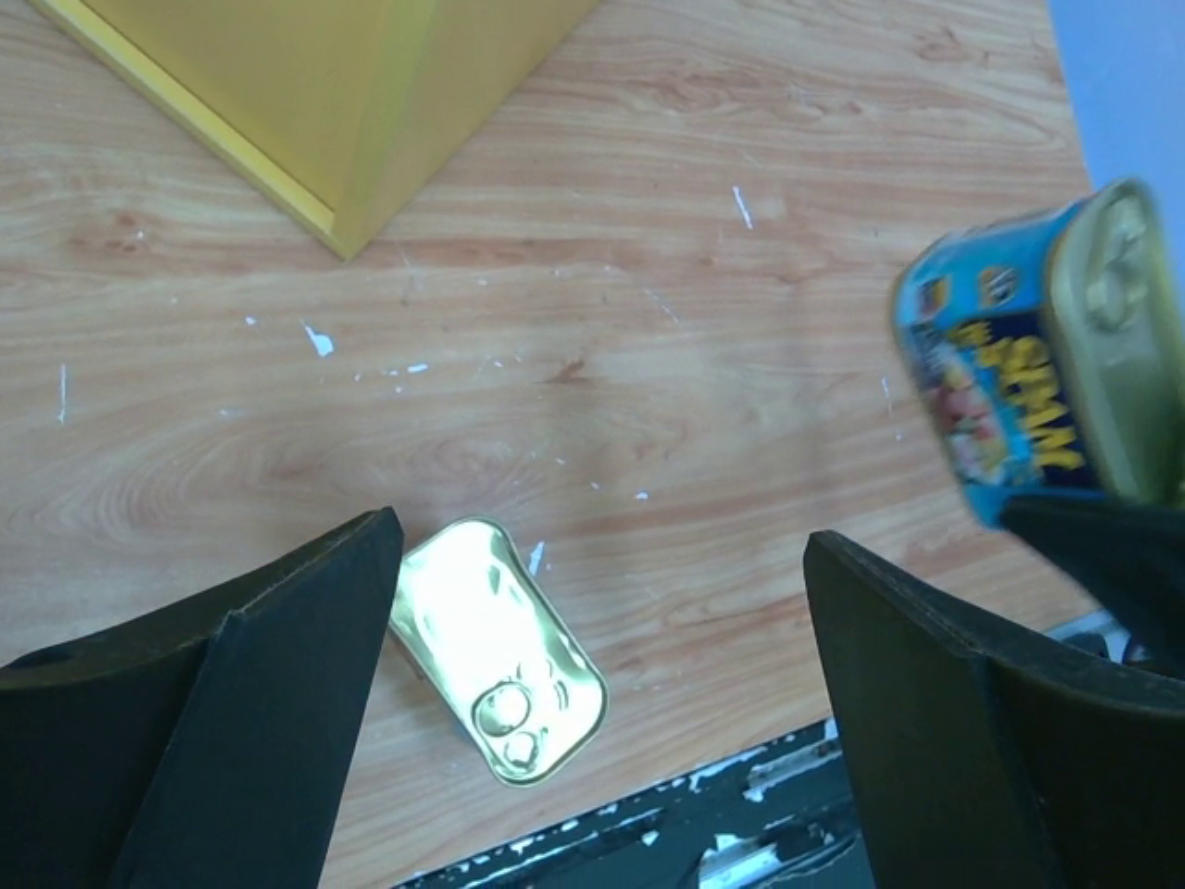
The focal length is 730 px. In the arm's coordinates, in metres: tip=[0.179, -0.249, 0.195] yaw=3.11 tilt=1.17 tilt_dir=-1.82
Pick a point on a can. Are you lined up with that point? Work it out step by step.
Can: pixel (1039, 319)
Going straight down, the gripper lands at: (438, 576)
Gap right in the image ≈ 0.101 m
Gap up in the image ≈ 0.058 m
Image right, in the arm's axes = (cos(yaw), sin(yaw)) = (cos(3.11), sin(3.11)) = (-1.000, 0.032)
Image up, in the arm's axes = (-sin(yaw), cos(yaw)) = (-0.032, -1.000)
Move = gap right × image right + gap up × image up = 0.101 × (-1.000, 0.032) + 0.058 × (-0.032, -1.000) = (-0.103, -0.055) m
Target = tip + move = (0.179, -0.249) + (-0.103, -0.055) = (0.076, -0.304) m
Length of the move = √((-0.103)² + (-0.055)²) = 0.117 m
Lined up (within 0.02 m)? 0.117 ≥ 0.02, so no
